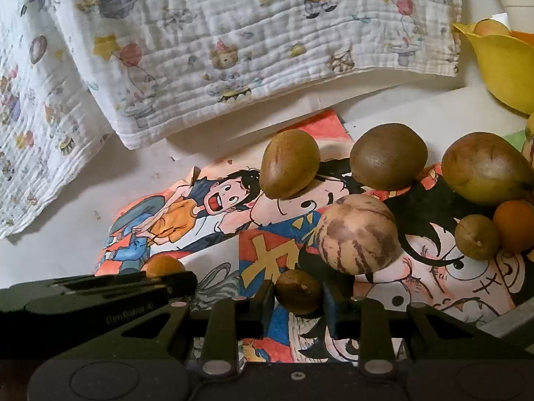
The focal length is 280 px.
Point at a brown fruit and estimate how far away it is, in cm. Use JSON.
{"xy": [388, 157], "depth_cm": 19.8}
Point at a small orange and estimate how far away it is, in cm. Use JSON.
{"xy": [515, 220], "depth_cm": 12.7}
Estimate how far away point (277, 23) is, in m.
0.236
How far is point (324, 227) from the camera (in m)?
0.160
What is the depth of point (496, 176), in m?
0.136
